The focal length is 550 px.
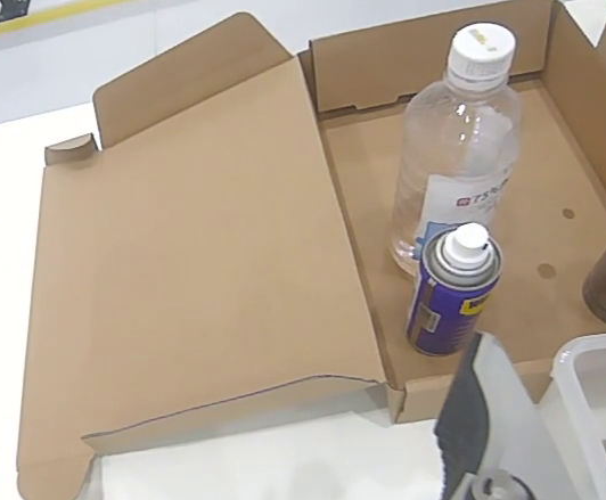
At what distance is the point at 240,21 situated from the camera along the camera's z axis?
477 mm

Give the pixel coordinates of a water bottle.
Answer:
[457, 158]

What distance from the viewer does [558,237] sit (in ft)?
1.49

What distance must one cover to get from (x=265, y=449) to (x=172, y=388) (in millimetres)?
77

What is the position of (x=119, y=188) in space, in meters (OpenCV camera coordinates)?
(-0.165, -0.057, 0.485)

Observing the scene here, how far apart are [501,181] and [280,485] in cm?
23.5

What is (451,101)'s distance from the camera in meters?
0.32

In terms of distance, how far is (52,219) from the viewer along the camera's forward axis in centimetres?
48.5

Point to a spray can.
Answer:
[452,297]

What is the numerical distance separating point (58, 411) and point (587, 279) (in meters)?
0.40

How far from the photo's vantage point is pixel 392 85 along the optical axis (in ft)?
1.74

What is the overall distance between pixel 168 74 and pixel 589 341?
38.8 centimetres

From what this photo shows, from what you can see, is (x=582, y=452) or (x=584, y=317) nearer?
(x=582, y=452)

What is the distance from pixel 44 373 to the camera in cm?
39.5

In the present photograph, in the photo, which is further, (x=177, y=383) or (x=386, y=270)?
(x=386, y=270)

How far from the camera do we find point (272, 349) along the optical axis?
35.4 cm

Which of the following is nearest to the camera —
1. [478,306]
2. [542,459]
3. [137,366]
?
[542,459]

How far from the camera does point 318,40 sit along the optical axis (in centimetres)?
49.5

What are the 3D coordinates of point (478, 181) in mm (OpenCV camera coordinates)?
(100, -39, 344)
